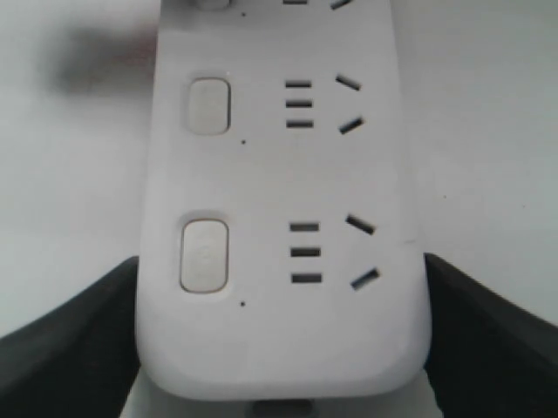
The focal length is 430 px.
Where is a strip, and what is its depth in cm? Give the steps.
Position in the image: (279, 174)
Endpoints: (145, 200), (413, 200)
Apparent span = 413 - 145 = 268 px
True span ≈ 6.6 cm
Depth = focal length × true span / apparent span = 430 × 6.6 / 268 = 10.6 cm
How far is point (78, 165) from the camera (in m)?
0.137
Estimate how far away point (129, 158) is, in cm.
13.9
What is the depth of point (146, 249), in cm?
10.1
